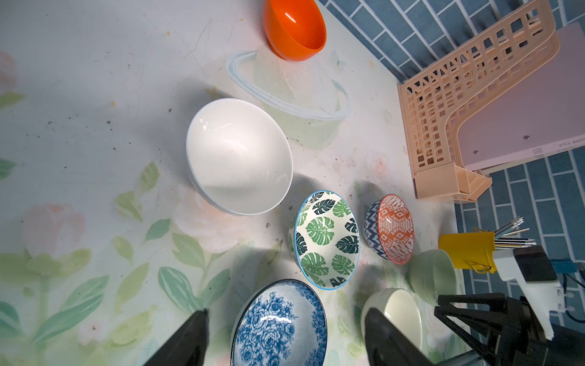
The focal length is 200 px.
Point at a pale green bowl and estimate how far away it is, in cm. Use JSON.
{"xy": [433, 275], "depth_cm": 40.7}
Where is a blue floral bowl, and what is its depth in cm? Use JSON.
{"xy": [280, 326], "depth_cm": 25.8}
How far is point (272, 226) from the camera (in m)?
0.29
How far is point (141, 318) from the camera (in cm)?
19.4
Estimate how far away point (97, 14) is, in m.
0.21
